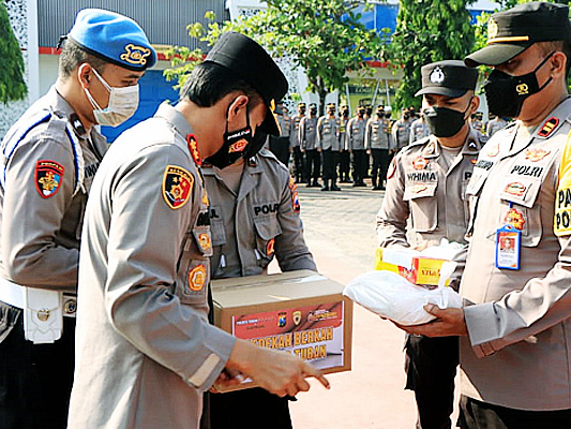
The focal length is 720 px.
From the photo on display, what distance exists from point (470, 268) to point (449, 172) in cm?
133

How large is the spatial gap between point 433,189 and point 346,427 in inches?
60.0

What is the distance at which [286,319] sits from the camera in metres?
2.41

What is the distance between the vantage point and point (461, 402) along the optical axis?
109 inches

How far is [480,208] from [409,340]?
134 centimetres

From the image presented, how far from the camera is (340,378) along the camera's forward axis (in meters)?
5.09

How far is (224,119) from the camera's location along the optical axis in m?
2.13

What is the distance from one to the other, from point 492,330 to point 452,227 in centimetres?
158

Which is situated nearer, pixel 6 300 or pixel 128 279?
pixel 128 279

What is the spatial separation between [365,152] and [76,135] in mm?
17232

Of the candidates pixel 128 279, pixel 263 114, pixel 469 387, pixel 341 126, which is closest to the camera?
pixel 128 279

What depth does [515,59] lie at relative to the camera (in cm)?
257

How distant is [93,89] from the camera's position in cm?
294

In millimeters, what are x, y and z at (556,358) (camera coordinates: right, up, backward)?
(920, -490, -2413)

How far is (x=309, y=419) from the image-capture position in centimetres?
442

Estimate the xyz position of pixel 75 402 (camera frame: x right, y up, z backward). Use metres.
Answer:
(-0.58, -0.52, -2.03)

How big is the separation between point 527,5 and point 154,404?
183 cm

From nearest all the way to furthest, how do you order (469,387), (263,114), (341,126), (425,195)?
(263,114) → (469,387) → (425,195) → (341,126)

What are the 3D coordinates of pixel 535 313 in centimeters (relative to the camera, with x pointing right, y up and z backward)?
(81, -32, -230)

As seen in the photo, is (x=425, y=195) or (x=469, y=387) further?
(x=425, y=195)

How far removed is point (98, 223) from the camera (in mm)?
1922

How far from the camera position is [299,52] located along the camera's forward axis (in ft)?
62.5
